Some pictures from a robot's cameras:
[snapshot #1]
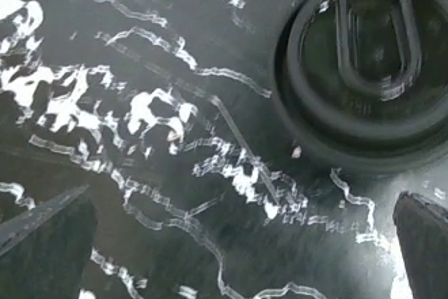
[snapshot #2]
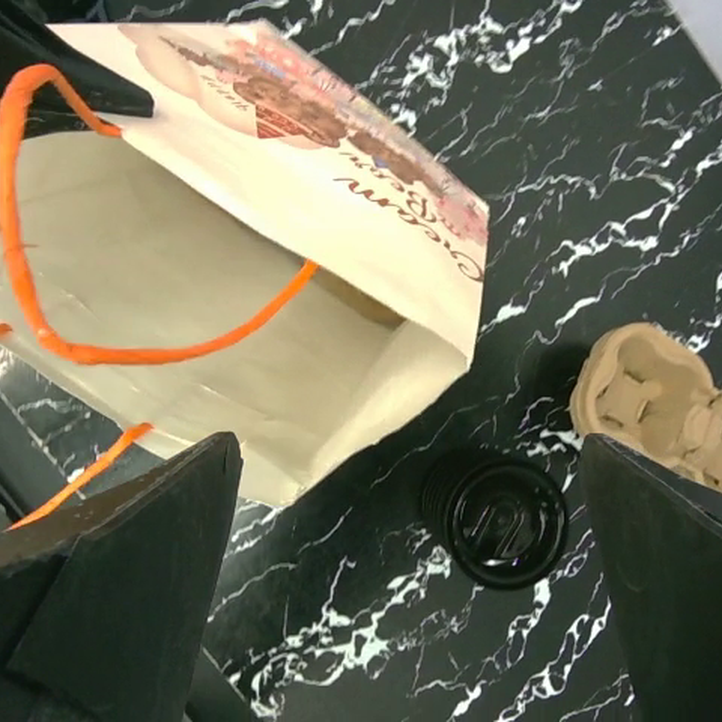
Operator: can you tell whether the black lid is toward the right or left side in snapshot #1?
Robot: right
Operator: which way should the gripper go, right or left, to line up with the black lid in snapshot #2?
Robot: right
